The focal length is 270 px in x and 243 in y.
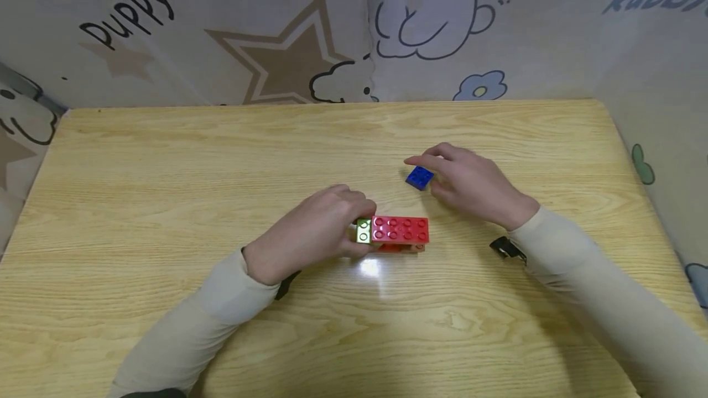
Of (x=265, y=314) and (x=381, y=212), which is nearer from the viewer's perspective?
(x=265, y=314)

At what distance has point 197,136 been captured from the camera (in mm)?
471

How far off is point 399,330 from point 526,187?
1.052ft

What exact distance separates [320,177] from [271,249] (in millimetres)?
220

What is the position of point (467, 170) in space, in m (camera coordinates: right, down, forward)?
(0.139, -0.040, 0.336)

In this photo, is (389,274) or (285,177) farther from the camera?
(285,177)

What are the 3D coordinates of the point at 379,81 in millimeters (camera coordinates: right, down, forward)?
(42, -223, 462)

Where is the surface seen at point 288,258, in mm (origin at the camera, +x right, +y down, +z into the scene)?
(-61, 60, 251)

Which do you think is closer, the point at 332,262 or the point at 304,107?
the point at 332,262

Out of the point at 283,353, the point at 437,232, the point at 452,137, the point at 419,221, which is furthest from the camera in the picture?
the point at 452,137

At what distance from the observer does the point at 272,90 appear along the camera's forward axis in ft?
1.528

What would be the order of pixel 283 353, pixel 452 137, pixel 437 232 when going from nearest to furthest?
pixel 283 353 < pixel 437 232 < pixel 452 137

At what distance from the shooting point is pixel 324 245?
265 millimetres

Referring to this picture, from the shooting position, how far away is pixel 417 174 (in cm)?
43.3

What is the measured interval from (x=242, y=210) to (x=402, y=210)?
0.251 metres

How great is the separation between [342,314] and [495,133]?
423mm

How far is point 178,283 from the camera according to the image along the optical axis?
1.253ft

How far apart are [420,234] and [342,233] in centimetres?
9.2

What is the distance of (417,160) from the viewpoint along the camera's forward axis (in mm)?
391

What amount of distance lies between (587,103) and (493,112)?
0.182 metres

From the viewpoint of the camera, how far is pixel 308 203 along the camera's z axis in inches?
11.06

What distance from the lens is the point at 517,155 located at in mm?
468

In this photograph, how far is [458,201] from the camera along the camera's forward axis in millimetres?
343
